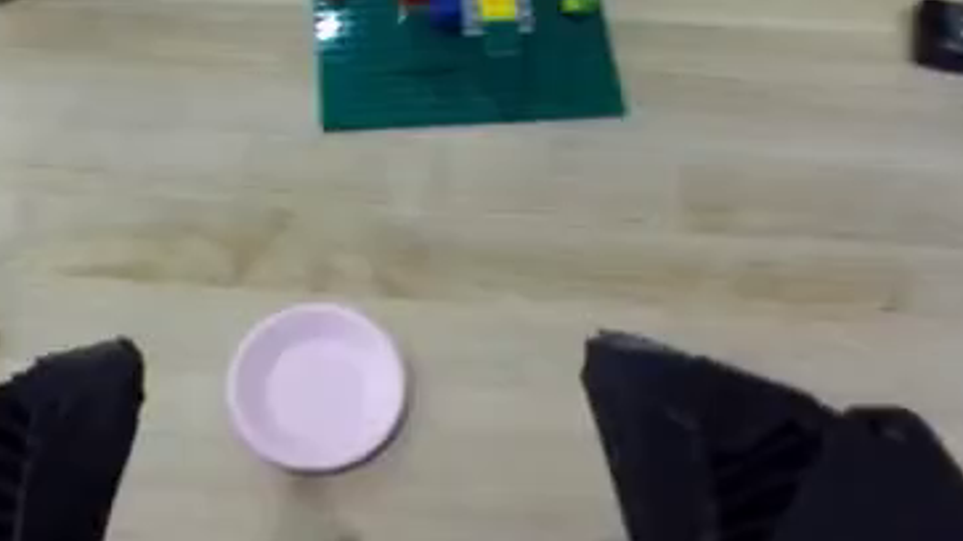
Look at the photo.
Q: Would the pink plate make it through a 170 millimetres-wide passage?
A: Yes
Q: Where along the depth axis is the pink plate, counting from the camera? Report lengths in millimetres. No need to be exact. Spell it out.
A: Four hundred thirty-nine millimetres
